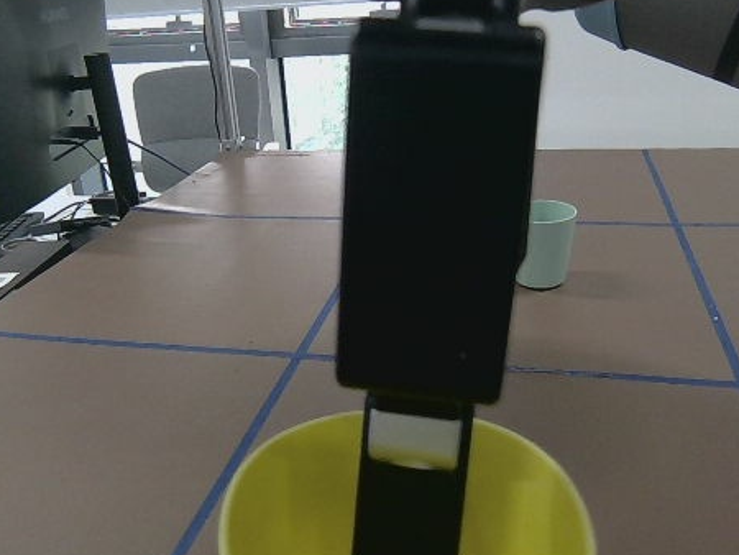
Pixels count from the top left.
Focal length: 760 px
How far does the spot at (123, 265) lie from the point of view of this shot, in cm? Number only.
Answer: 98.7
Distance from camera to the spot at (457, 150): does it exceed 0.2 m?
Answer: no
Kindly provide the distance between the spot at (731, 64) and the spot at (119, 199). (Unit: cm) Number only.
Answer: 107.2
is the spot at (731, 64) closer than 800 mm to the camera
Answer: yes
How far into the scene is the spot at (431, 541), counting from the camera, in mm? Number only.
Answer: 140
